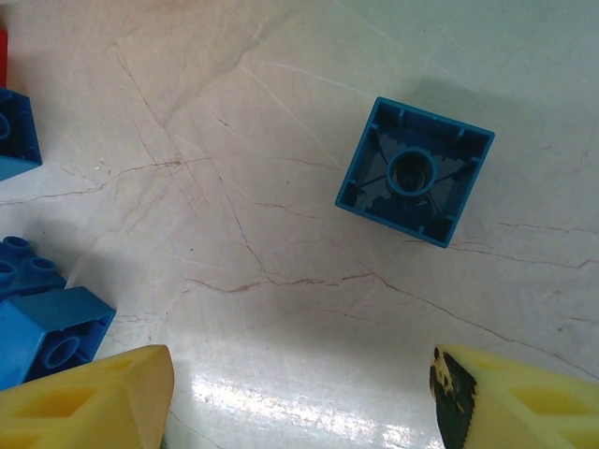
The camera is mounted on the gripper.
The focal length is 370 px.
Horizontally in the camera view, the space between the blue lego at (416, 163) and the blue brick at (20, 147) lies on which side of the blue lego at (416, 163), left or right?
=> left
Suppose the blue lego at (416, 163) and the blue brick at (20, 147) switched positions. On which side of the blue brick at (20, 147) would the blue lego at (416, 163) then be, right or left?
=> left
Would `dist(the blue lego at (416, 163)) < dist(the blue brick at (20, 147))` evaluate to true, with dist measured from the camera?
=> yes
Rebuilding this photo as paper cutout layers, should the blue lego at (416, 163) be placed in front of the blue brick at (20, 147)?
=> yes
